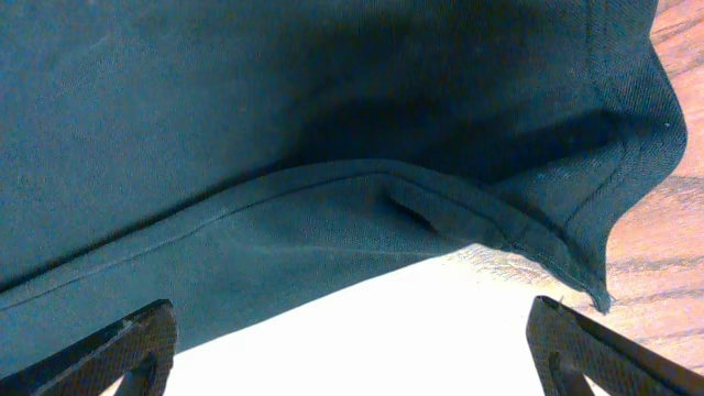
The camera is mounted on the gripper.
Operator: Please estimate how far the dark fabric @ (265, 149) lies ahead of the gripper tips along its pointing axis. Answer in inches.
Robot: Still 3 inches.
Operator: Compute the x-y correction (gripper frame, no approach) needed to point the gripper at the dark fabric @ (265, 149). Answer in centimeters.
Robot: You'd move 4 centimeters left and 2 centimeters up.
